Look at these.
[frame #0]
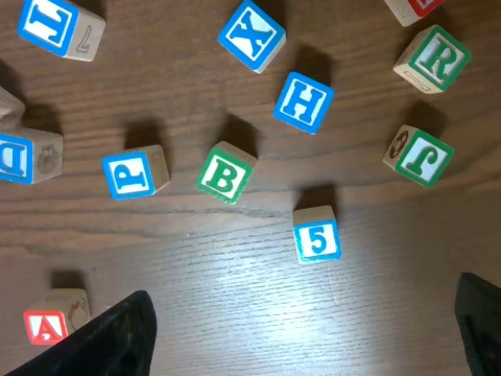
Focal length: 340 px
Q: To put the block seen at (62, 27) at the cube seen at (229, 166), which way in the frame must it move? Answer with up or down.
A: down
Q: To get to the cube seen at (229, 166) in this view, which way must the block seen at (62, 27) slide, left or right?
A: right
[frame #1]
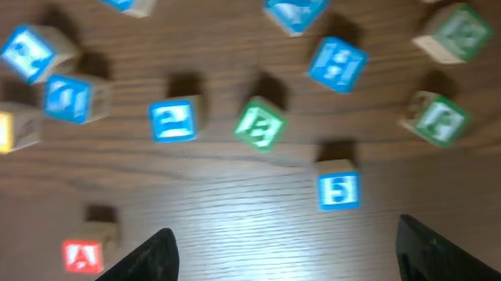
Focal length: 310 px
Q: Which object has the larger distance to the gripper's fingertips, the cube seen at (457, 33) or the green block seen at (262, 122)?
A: the cube
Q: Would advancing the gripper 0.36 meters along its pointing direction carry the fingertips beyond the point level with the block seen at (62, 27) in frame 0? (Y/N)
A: Y
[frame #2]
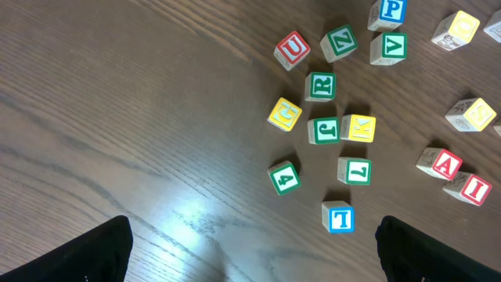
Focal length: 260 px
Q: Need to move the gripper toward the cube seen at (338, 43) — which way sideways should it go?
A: right
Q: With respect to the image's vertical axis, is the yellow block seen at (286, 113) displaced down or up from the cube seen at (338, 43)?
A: down
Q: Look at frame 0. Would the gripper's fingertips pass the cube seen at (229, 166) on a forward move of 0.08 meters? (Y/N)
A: N
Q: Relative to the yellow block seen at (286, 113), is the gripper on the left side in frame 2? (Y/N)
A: Y
